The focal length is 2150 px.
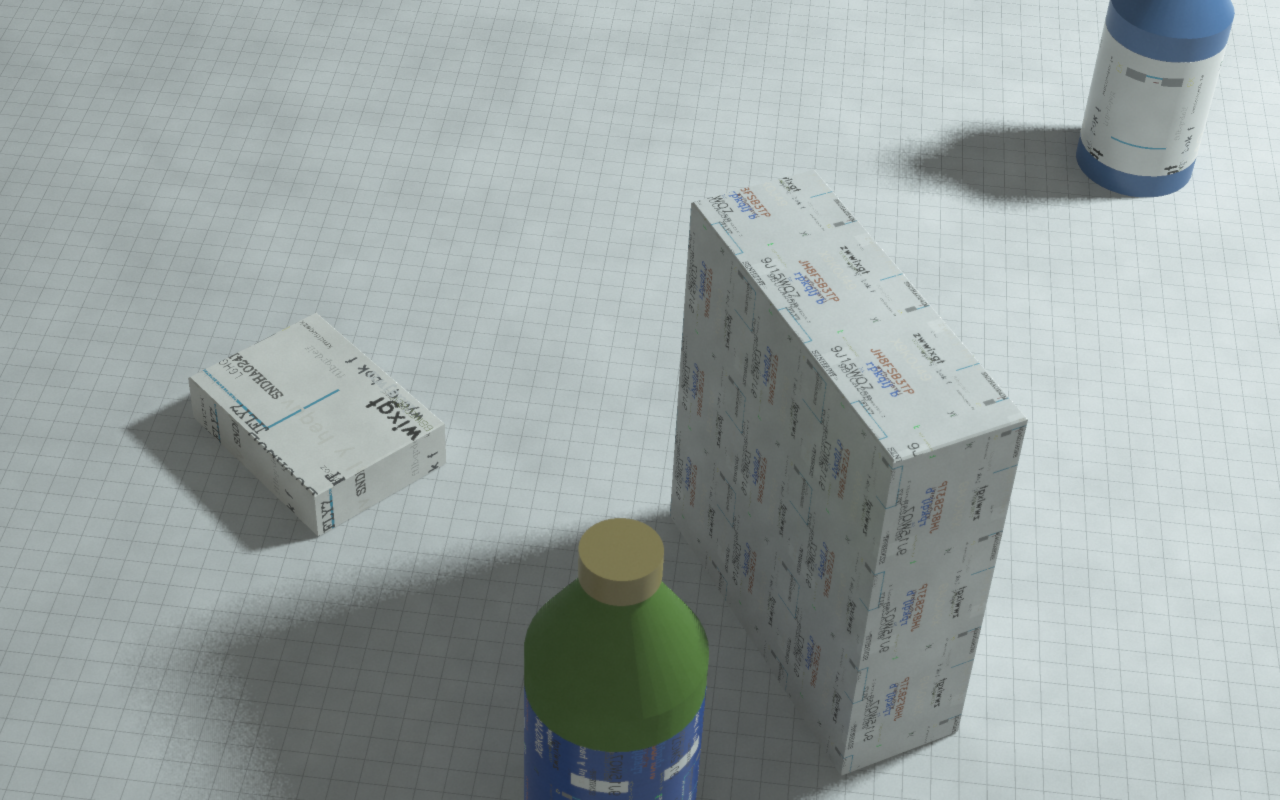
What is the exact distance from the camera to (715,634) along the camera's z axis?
0.956 meters

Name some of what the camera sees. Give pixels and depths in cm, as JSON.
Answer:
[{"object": "box", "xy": [838, 466], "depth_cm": 81.8}]

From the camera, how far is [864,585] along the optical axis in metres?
0.826

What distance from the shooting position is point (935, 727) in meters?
0.910

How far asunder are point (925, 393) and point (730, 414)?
124mm

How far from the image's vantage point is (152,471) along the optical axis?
1.017m

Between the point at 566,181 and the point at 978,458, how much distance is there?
0.452 m

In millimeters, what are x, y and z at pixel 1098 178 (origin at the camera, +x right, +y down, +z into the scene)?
(257, -124, 1204)

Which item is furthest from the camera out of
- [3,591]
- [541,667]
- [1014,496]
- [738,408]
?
[1014,496]

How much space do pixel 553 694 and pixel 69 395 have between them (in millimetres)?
391

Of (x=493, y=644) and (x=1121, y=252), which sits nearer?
(x=493, y=644)

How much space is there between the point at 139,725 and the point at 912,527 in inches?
13.48

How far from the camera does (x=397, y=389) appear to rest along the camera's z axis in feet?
3.357

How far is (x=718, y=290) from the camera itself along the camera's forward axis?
0.878 meters

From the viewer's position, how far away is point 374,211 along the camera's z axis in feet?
3.822

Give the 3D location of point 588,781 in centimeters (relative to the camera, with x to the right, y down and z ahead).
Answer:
(-1.9, 14.0, 79.0)

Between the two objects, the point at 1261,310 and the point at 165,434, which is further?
the point at 1261,310

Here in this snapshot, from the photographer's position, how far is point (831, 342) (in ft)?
2.686
